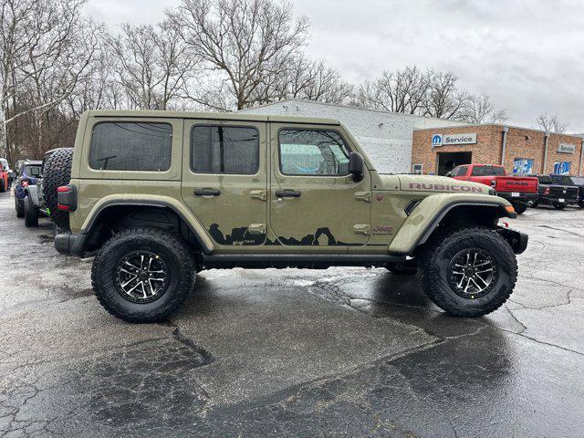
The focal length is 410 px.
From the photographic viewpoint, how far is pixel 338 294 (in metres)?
5.17

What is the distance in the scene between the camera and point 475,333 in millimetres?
3961

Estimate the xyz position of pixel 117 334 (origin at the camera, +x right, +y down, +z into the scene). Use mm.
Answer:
(-1614, 1066, 3795)

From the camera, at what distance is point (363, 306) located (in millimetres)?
4707

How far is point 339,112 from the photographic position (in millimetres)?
26375

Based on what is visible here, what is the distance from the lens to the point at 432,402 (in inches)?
108

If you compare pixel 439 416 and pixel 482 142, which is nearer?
pixel 439 416

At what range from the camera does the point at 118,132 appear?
4.07 m

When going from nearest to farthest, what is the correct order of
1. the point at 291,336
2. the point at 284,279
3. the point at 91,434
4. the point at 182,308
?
the point at 91,434 → the point at 291,336 → the point at 182,308 → the point at 284,279

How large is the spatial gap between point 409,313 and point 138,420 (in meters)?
2.99

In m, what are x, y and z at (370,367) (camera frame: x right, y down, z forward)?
(0.61, 1.16, 3.22)

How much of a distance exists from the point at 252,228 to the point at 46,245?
19.7 ft

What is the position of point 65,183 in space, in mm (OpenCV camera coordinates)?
(-2333, -361, 4227)

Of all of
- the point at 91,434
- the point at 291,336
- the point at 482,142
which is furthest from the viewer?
the point at 482,142

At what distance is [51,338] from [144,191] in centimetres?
156

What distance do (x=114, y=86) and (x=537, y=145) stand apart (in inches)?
1660

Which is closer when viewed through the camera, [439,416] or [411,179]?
[439,416]

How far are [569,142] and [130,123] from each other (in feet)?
115

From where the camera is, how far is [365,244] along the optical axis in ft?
14.2

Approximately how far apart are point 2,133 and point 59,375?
36.5 m

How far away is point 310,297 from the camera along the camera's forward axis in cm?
500

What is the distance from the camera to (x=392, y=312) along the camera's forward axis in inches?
178

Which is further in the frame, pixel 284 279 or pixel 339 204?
pixel 284 279
